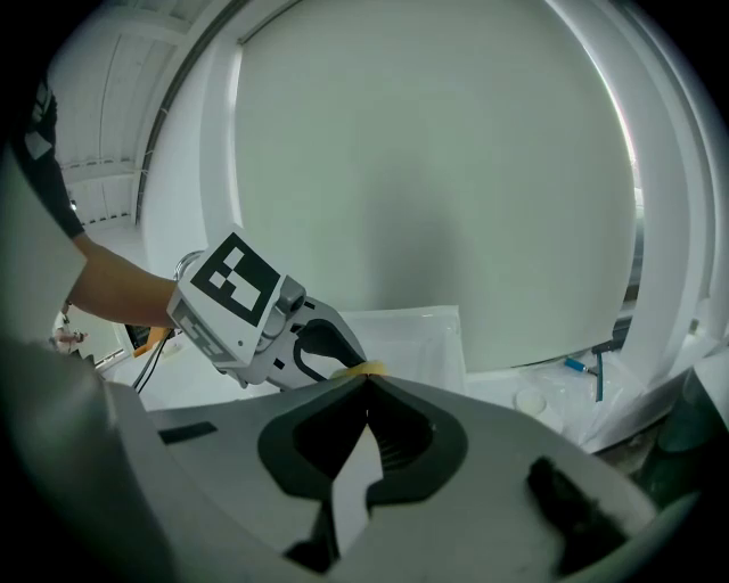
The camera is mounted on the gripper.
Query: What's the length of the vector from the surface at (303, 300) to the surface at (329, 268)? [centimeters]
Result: 42.5
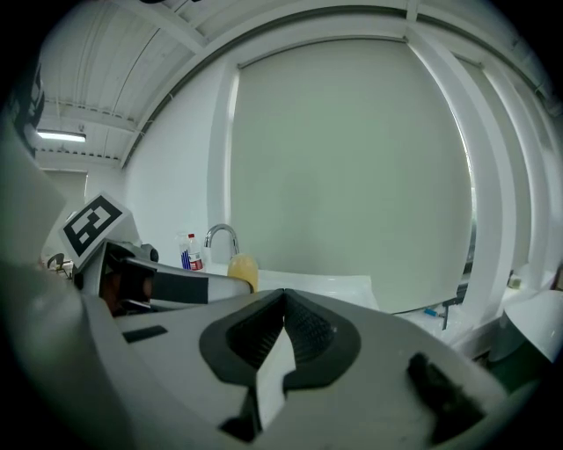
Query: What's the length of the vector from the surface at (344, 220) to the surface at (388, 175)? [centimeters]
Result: 32.6
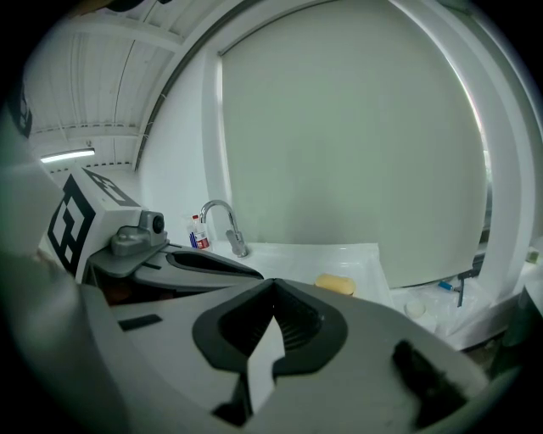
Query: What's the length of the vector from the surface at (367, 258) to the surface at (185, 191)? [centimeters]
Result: 112.0
